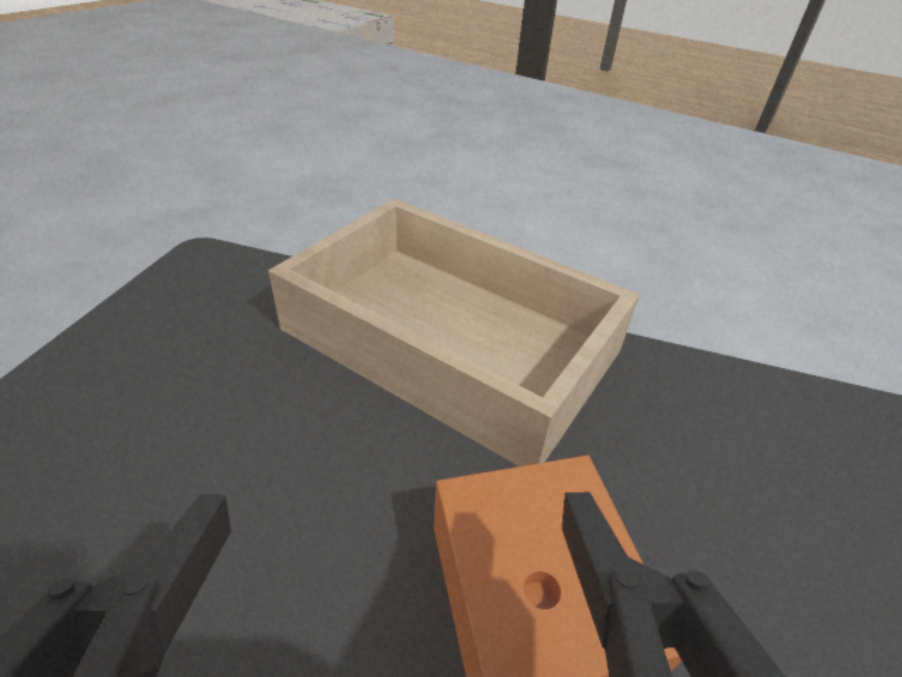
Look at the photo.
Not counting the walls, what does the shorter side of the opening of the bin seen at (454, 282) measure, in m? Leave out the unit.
0.093
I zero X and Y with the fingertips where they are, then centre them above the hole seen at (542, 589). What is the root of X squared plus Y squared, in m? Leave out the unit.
0.047
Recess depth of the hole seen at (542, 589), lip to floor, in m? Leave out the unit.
0.008
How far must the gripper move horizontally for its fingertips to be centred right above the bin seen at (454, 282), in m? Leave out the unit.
0.162
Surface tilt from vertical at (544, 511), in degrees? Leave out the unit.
90
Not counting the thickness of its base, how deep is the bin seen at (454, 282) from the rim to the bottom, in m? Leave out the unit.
0.034
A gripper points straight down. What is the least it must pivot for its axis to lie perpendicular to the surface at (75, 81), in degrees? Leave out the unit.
0
